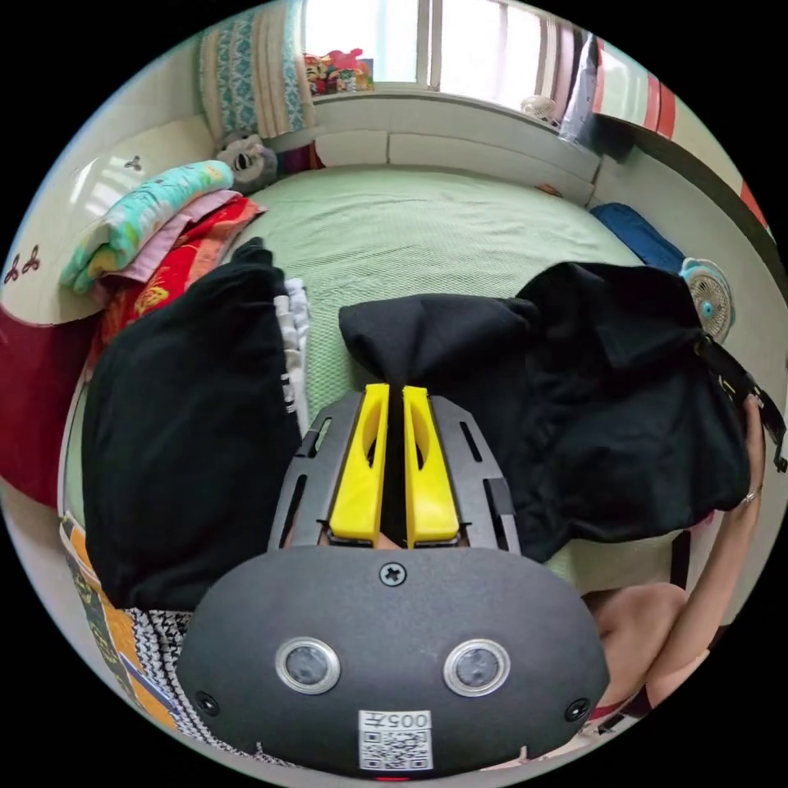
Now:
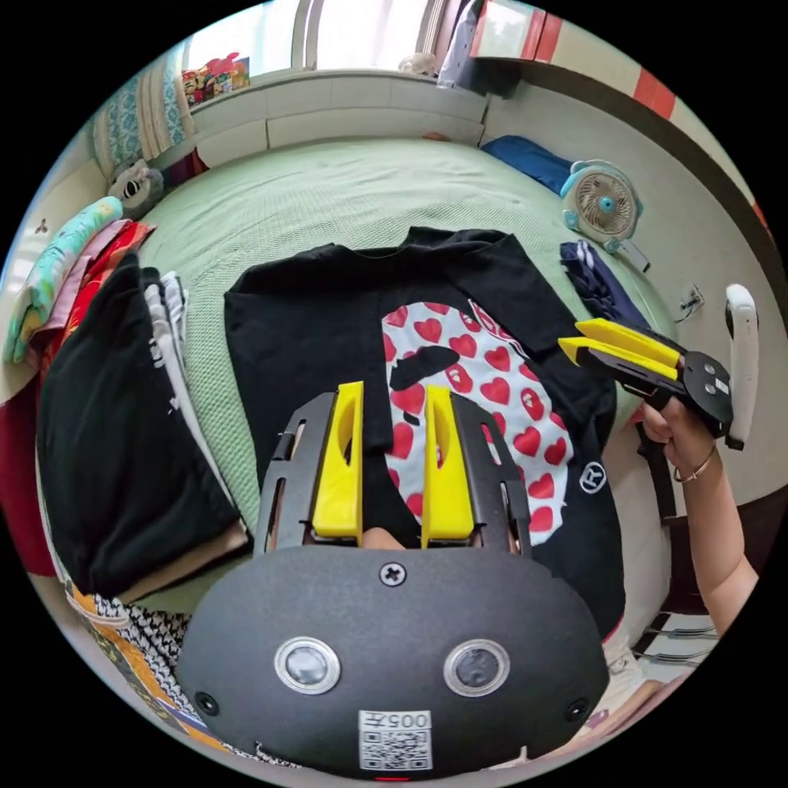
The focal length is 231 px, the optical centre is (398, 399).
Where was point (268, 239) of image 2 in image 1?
[407, 275]
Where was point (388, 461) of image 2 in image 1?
hidden
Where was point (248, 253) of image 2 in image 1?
[385, 284]
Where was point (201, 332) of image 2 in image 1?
[326, 364]
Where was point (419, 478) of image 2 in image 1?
hidden
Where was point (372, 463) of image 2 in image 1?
hidden
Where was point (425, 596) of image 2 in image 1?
on the gripper
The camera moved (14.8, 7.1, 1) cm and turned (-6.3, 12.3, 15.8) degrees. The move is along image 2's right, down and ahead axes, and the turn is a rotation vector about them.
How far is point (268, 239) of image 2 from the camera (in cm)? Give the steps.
Same point in image 1: (407, 275)
Lens distortion: too large to triangulate
Estimated depth ≈ 41.7 cm
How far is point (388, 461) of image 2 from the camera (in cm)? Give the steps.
Same point in image 1: hidden, so can't triangulate
Estimated depth ≈ 30.8 cm
